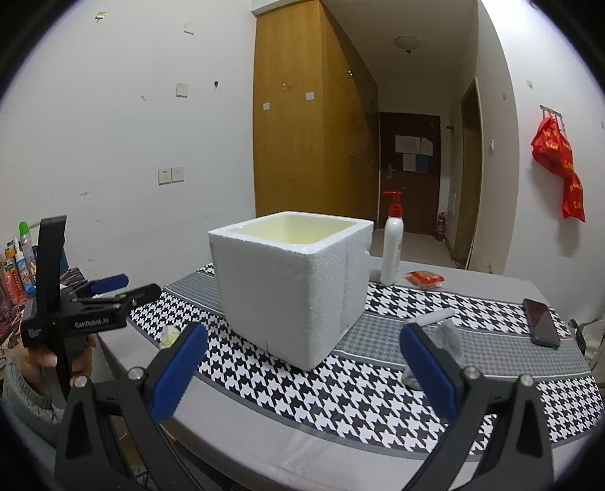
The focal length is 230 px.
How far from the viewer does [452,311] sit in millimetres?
356

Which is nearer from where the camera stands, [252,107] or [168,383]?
[168,383]

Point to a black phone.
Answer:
(541, 321)

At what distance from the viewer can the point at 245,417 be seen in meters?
0.20

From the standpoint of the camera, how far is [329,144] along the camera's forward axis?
1512mm

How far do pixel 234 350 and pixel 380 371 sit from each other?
20.8cm

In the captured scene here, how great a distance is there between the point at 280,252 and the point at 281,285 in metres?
0.04

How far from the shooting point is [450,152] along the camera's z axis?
292.9cm

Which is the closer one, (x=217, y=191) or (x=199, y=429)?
(x=199, y=429)

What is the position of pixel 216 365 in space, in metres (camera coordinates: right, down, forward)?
(-0.119, 0.149, 0.278)

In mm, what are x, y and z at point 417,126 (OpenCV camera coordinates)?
(1893, -2153, 3041)

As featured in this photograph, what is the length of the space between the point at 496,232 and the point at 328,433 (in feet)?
5.71

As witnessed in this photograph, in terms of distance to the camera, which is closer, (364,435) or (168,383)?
(168,383)

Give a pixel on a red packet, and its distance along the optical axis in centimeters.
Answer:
(425, 278), 45.8 centimeters

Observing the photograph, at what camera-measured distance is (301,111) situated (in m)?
1.40

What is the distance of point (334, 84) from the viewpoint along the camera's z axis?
4.679 ft

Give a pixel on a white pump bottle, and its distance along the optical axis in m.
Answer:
(391,246), 0.451 m

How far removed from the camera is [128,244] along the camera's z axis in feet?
3.05

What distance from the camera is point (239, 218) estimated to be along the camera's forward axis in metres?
1.69

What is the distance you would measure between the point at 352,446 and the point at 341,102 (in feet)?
6.89
